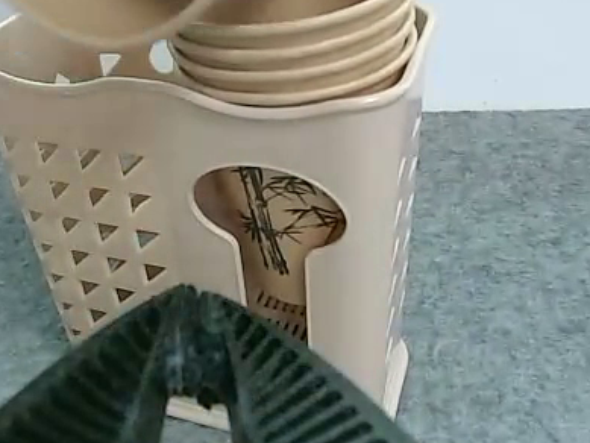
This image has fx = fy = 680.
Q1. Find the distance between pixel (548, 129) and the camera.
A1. The camera sees pixel (548, 129) at a depth of 460 mm.

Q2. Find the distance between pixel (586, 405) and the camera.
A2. The camera sees pixel (586, 405) at a depth of 290 mm.

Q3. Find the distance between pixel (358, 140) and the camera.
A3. The camera sees pixel (358, 140) at a depth of 182 mm.

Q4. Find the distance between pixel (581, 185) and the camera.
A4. The camera sees pixel (581, 185) at a depth of 409 mm.

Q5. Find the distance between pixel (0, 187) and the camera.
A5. The camera sees pixel (0, 187) at a depth of 433 mm.

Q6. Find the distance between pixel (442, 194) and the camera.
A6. The camera sees pixel (442, 194) at a depth of 408 mm.

